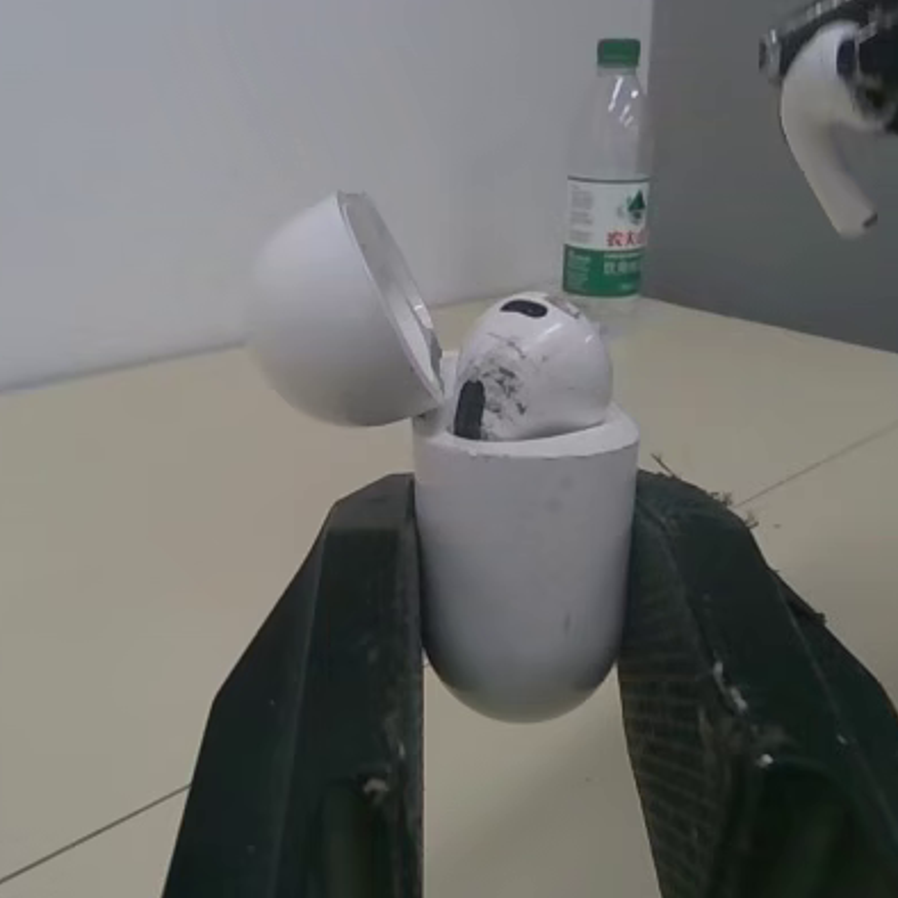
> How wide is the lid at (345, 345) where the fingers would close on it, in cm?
1.5 cm.
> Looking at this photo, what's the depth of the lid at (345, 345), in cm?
7.6 cm.
